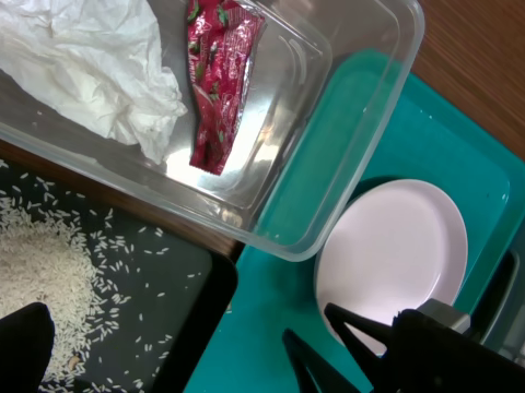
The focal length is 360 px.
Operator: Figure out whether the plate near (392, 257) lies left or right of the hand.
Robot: Right
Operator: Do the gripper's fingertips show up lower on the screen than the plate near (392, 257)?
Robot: Yes
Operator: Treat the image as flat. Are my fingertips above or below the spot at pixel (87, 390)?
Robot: Above
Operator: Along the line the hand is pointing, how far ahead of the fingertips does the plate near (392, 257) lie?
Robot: 9.6 in
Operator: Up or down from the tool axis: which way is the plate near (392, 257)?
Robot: Down
